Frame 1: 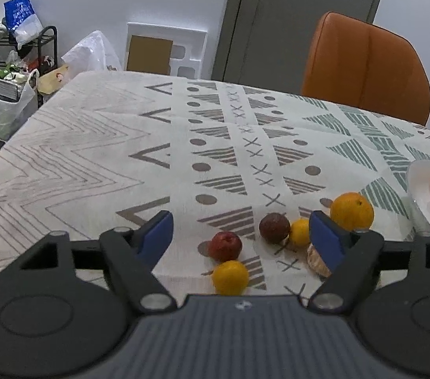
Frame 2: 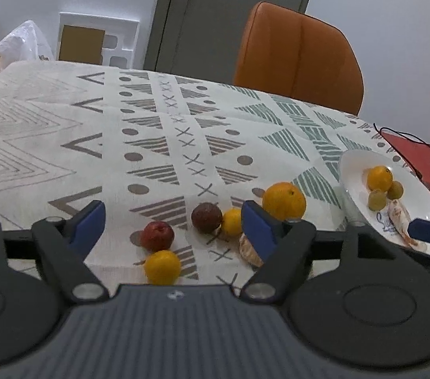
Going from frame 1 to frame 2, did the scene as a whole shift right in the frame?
no
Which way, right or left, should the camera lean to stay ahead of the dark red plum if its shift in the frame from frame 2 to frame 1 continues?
right
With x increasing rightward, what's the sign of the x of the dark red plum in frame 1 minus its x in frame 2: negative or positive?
positive
